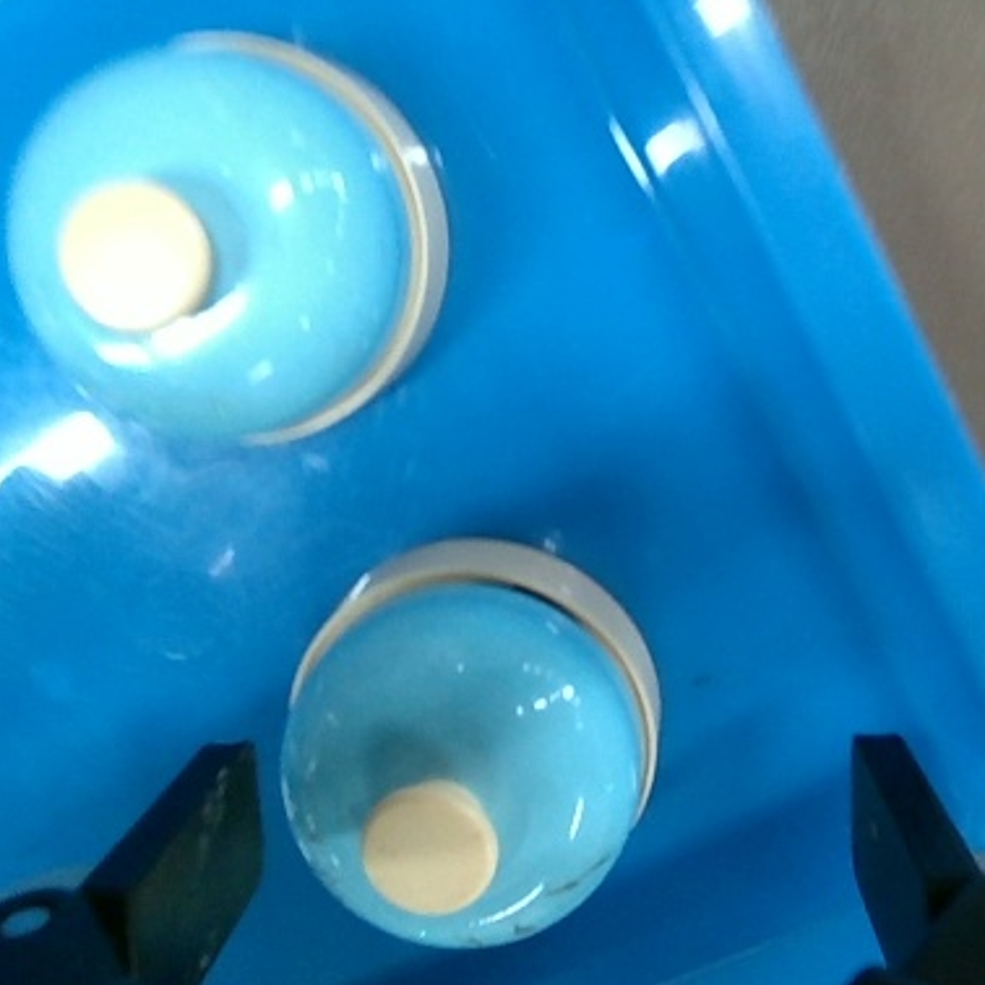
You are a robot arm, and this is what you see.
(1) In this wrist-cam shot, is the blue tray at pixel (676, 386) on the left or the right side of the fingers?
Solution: right
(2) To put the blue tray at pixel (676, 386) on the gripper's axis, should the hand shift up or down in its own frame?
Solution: up
